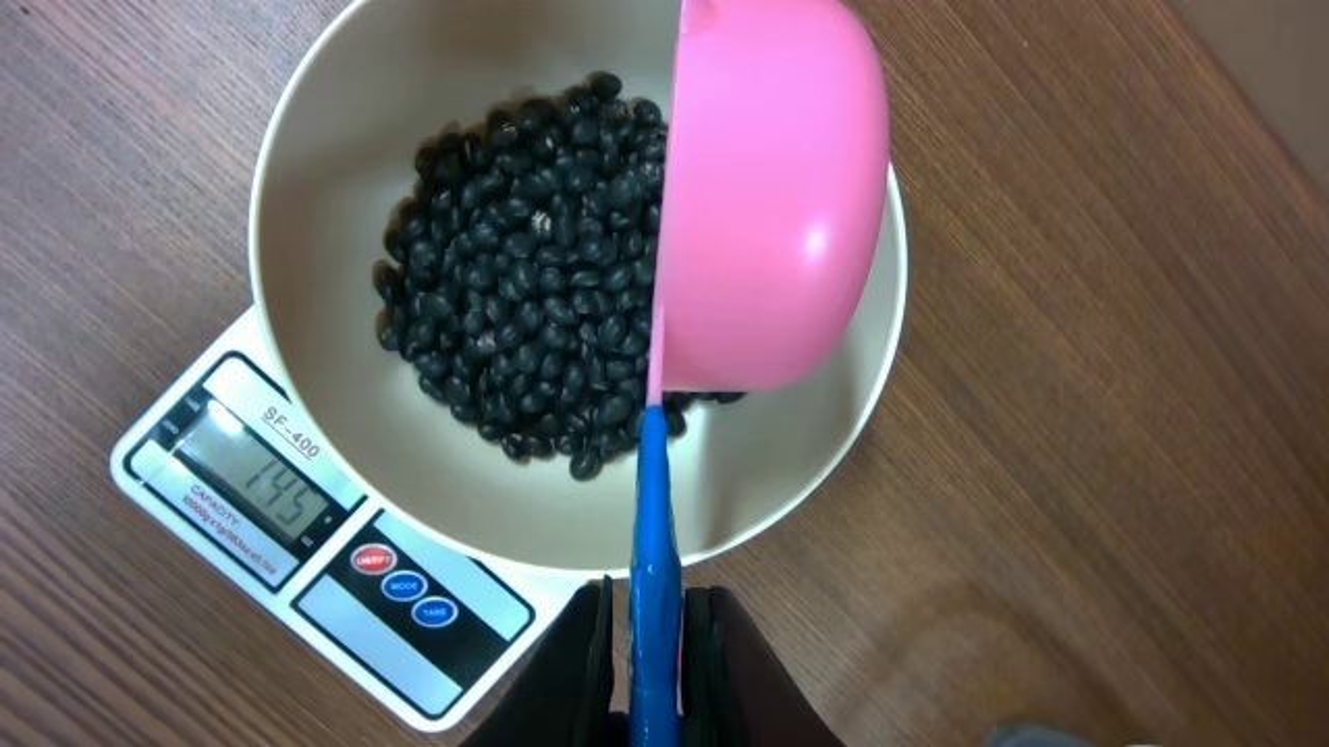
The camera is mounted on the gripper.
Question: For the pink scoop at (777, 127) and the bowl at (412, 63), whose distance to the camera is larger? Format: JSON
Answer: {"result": "bowl"}

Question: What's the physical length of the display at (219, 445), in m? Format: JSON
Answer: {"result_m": 0.052}

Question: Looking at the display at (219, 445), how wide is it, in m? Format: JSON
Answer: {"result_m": 0.019}

